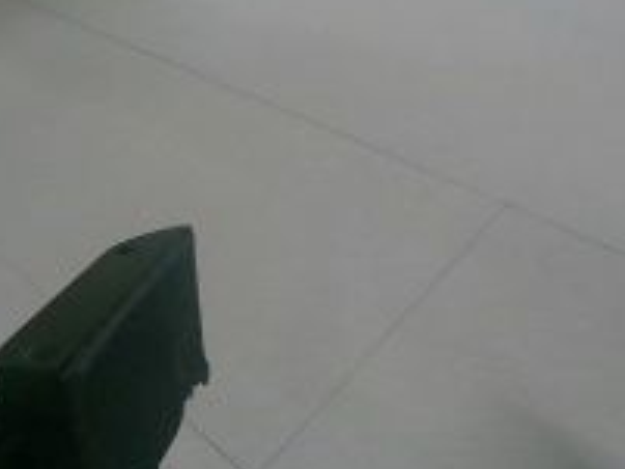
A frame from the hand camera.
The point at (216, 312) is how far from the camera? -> Approx. 17.5 cm.
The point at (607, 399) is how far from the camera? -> Approx. 13.4 cm.
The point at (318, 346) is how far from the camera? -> Approx. 16.0 cm.
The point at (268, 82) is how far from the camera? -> Approx. 24.2 cm.
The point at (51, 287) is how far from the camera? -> Approx. 19.3 cm.
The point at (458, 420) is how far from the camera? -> Approx. 13.9 cm.
